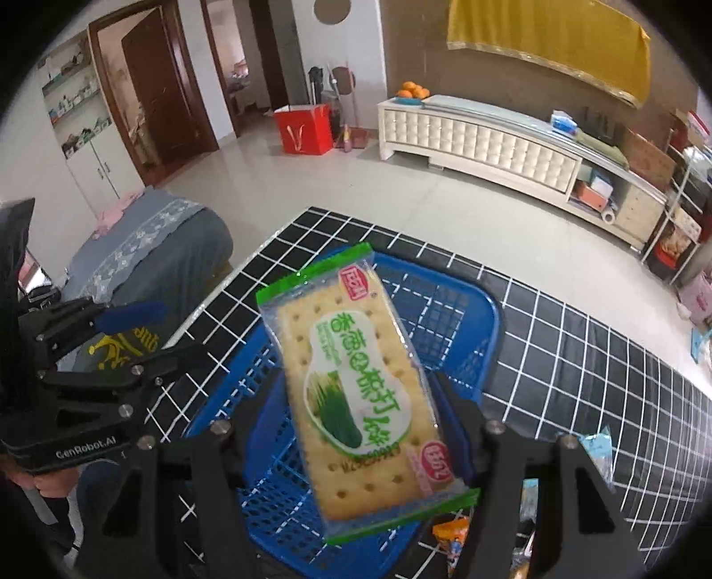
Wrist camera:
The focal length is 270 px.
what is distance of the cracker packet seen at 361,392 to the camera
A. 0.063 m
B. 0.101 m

B

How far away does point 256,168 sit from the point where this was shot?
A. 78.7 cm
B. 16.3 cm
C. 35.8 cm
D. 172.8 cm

D

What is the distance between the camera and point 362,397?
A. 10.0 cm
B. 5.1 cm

A

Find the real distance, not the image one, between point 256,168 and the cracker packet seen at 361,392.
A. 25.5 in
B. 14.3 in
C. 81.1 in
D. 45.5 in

C

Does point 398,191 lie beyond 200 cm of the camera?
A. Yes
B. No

B

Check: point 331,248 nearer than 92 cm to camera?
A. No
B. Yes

B

